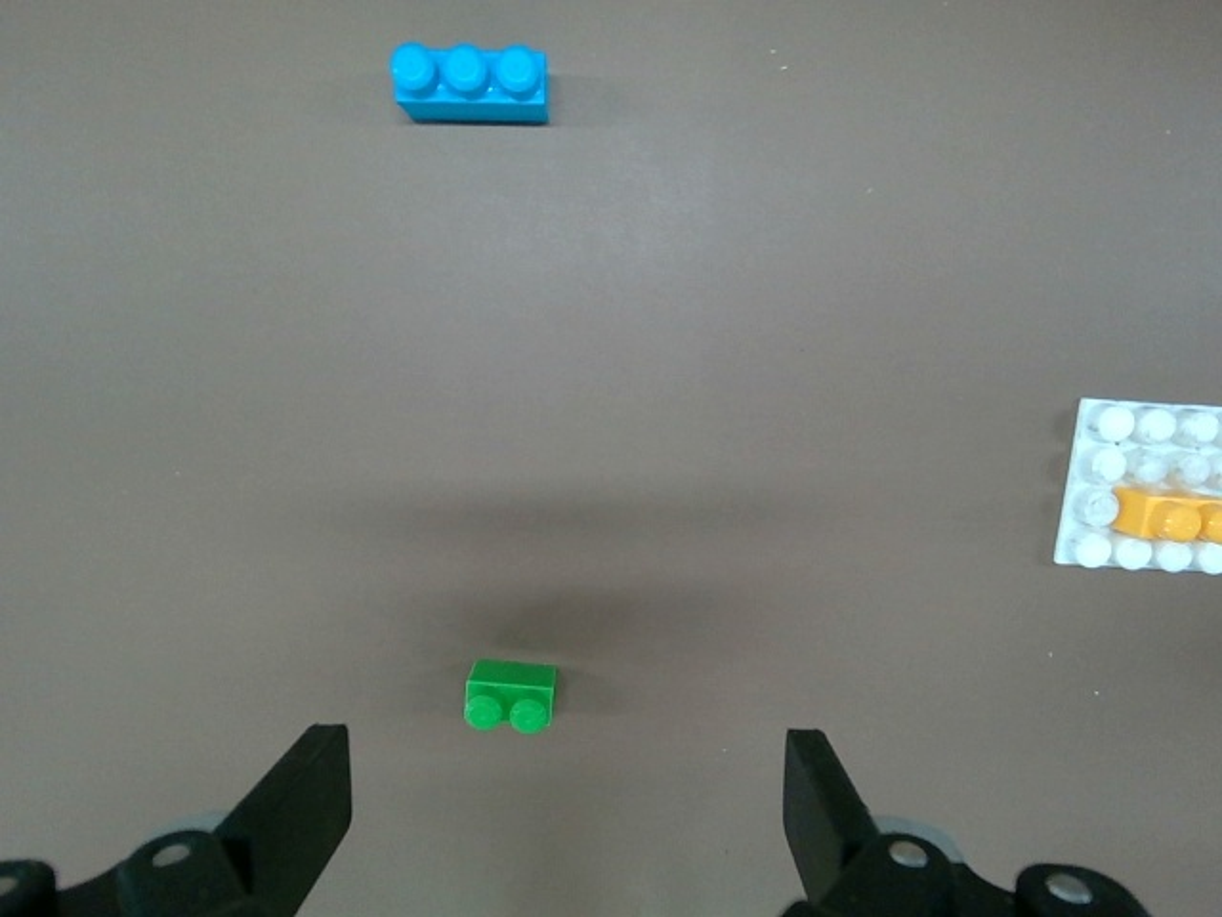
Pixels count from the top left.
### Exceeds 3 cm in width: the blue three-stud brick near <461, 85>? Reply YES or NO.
YES

